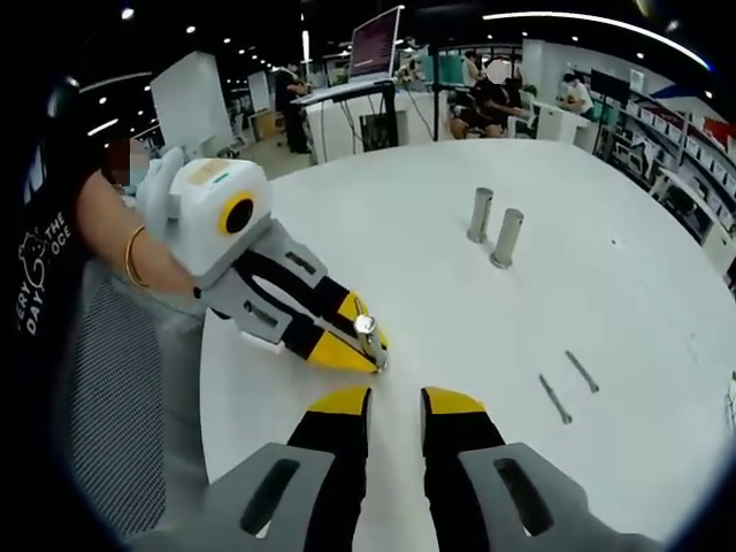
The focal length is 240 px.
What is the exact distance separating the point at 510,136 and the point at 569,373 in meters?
2.55

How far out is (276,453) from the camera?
0.175ft

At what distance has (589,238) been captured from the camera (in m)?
0.27

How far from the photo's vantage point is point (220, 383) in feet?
0.59

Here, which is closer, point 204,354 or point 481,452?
point 481,452

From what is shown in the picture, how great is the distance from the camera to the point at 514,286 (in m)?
0.23

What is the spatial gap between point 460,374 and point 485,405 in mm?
33

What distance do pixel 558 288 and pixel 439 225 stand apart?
16.6 centimetres

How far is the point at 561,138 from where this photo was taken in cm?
213.4

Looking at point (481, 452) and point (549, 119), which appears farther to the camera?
point (549, 119)

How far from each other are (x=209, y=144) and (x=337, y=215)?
3.78m

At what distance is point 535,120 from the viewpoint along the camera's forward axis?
2376mm

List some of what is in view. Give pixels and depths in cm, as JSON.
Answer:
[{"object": "held pin", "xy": [366, 328], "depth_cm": 13.9}]

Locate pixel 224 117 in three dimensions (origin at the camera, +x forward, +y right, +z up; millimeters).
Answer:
(2686, -2611, 2686)

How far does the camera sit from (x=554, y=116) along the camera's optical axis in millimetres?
2018

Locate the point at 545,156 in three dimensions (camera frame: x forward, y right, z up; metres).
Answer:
(0.502, 0.450, 0.345)

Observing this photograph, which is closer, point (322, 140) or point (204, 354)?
point (204, 354)

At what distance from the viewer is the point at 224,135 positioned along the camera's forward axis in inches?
110.11
